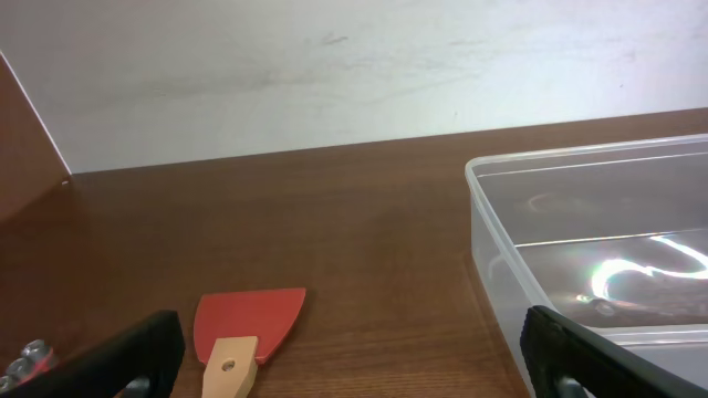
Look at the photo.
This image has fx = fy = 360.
Input: Next, the distance between pixel (566, 281) and pixel (410, 376). (Unit: centimeters) A rough figure will do.
Output: 17cm.
Input: What is the range offset of pixel (628, 255) behind pixel (120, 357) in centimeters? A rough figure will do.
Output: 26cm.
Input: So how far is pixel (628, 255) from pixel (106, 22) in centimeters? A rough figure will do.
Output: 72cm.
Input: Estimate the true distance between pixel (331, 283) and pixel (106, 118). (Unit: centimeters) A rough figure will do.
Output: 51cm.
Input: Need depth of pixel (331, 283) from the camera. (Unit: centimeters) A rough figure will do.
Output: 34cm.
